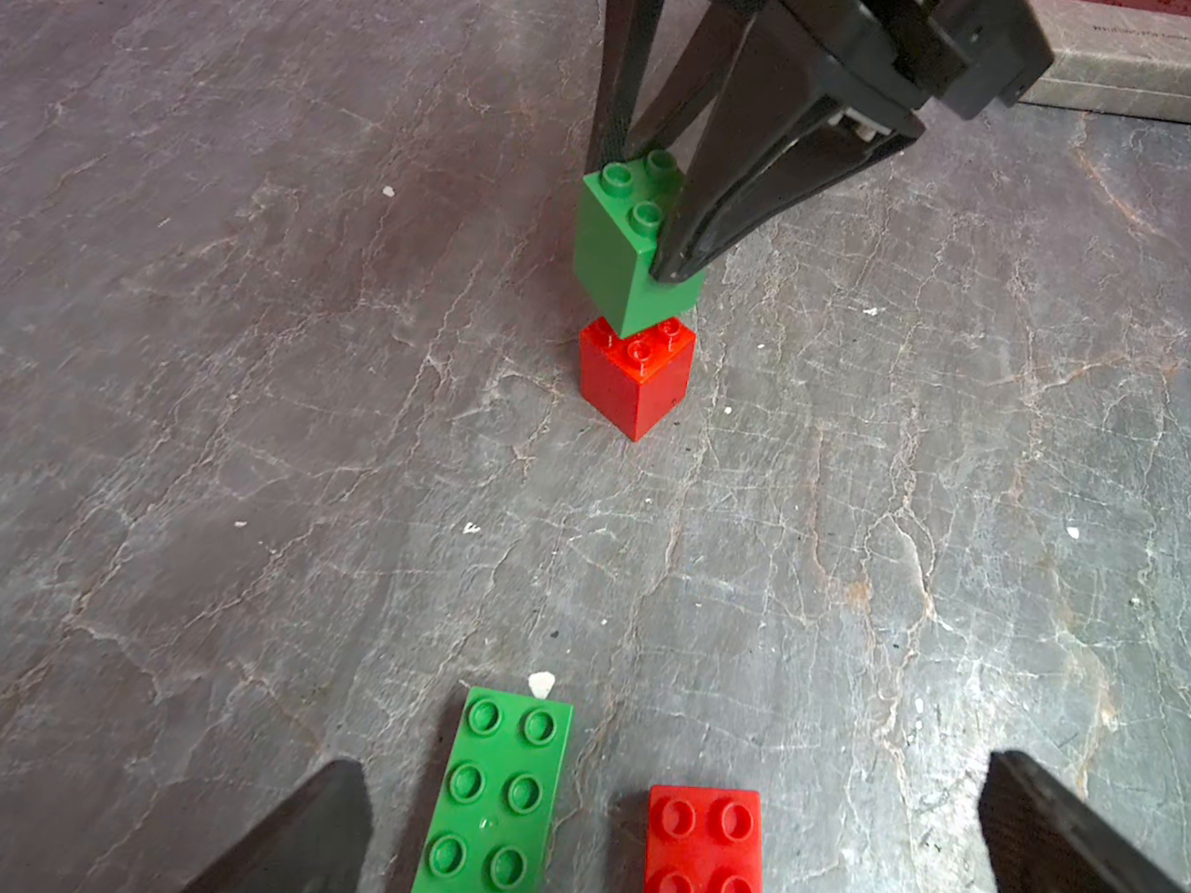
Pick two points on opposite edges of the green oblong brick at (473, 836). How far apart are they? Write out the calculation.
Physical size ≈ 3.2 cm
Edges: (430, 826), (545, 854)
Apparent size = √((545 − 430)² + (854 − 826)²) = 118 px
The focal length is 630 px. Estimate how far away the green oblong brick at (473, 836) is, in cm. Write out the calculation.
Depth = focal length × physical size / apparent size = 630 × 3.2 / 118 = 17.1 cm
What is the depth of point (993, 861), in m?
0.09
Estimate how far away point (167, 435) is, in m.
0.24
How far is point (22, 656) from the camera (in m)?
0.20
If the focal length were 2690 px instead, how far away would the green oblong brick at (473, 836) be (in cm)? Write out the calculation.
Depth = focal length × physical size / apparent size = 2690 × 3.2 / 118 = 72.9 cm
